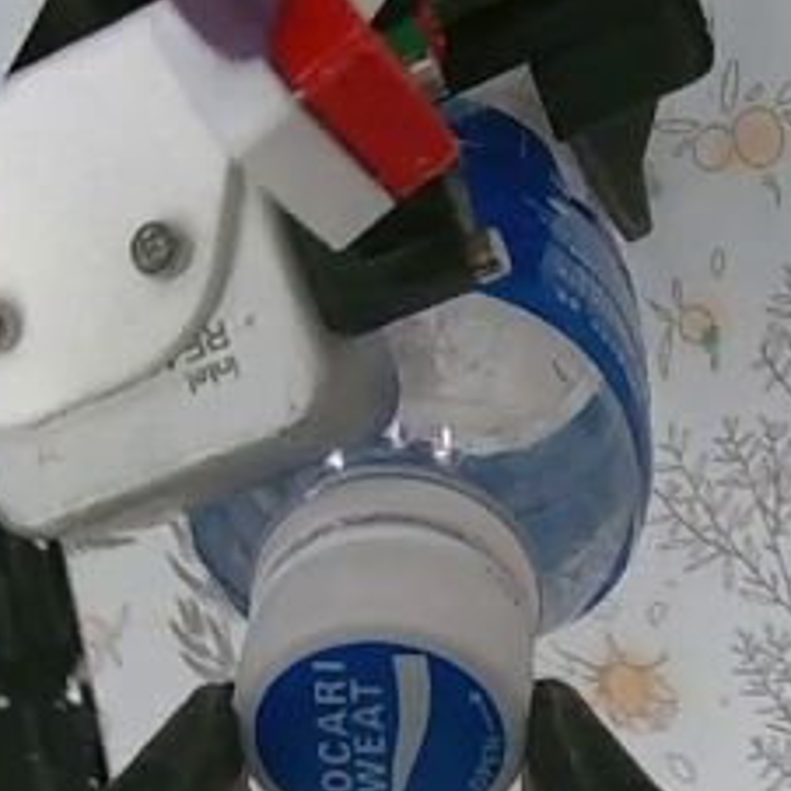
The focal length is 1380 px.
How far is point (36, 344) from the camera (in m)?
0.14
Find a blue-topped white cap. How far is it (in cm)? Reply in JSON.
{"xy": [390, 610], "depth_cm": 12.7}
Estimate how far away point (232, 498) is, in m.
0.15
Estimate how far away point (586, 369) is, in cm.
15.7
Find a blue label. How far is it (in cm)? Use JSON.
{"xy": [383, 740], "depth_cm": 13.0}
